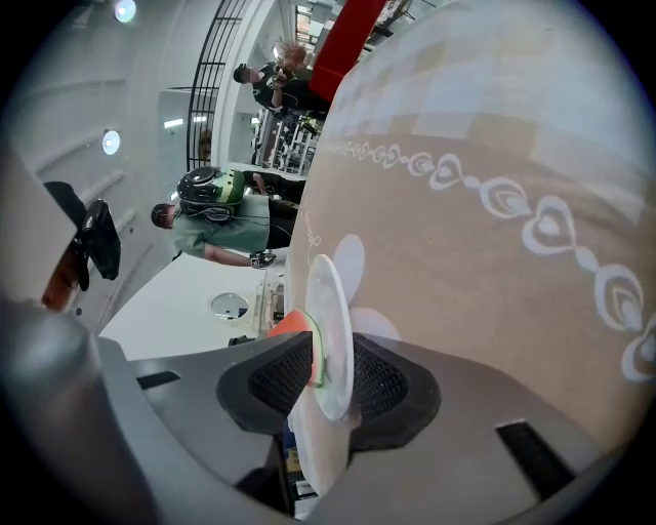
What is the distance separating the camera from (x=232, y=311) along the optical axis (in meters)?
2.047

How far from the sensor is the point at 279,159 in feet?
12.231

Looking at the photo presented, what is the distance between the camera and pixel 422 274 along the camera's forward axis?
0.226ft

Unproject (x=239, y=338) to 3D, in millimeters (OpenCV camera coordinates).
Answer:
(-882, 776, 1293)

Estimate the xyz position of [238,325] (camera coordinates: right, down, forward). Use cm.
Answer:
(-130.6, 94.5, 193.2)

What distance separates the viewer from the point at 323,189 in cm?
23.5

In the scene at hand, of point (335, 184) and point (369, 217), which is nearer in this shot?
point (369, 217)

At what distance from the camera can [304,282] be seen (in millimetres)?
274

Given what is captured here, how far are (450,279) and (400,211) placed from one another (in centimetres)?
4.9

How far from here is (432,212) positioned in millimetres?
67

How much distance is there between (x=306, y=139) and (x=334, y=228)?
4818 mm

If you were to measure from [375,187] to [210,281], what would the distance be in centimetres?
295.4

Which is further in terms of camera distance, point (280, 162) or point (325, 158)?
point (280, 162)

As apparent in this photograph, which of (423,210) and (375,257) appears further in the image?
(375,257)

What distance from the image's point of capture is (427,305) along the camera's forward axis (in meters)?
0.064

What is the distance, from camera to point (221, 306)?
203.8 centimetres

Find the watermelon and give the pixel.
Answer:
(289, 325)

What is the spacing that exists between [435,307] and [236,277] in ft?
9.620
